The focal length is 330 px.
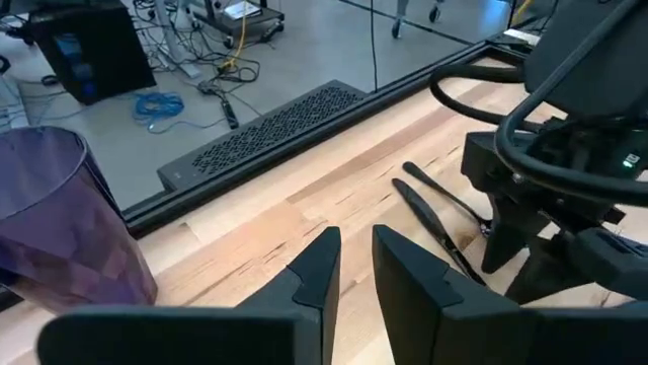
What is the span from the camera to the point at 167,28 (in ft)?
7.570

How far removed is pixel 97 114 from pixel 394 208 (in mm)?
2202

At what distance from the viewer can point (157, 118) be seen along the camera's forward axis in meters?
1.914

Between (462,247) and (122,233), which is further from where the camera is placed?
(462,247)

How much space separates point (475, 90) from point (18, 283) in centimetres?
61.0

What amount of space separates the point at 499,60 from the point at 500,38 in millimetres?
77

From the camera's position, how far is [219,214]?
0.365 metres

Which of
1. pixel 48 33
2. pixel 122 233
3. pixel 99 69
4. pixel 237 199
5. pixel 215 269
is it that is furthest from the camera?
pixel 99 69

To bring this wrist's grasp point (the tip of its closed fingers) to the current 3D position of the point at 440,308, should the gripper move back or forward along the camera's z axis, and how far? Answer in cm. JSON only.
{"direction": "back", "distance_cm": 5.2}

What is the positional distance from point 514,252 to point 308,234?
0.198 metres

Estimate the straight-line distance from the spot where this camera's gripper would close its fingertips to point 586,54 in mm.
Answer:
151

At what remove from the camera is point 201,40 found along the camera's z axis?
2669mm

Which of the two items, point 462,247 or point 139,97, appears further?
point 139,97

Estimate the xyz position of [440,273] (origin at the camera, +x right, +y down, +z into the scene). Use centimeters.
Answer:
(2.5, 1.9, 7.1)

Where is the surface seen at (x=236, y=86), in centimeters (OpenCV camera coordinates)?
(-60.1, -65.8, 217.8)

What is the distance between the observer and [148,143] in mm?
1751

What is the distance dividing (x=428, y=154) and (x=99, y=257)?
374mm

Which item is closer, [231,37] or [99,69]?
[99,69]

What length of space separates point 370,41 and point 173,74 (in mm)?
1548

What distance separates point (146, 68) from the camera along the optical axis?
2102 millimetres

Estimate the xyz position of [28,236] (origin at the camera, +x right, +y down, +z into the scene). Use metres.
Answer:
(-0.161, 0.028, 0.176)

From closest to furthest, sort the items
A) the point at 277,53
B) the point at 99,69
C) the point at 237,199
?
the point at 237,199 → the point at 99,69 → the point at 277,53

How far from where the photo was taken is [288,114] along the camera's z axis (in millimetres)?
899

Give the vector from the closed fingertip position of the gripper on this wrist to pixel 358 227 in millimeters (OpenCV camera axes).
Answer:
(24, 26, 243)

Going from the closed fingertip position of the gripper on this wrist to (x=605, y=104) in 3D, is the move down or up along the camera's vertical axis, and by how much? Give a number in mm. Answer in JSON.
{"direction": "up", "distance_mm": 58}

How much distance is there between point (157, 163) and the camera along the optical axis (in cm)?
162.9

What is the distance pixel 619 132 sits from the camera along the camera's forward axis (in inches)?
7.91
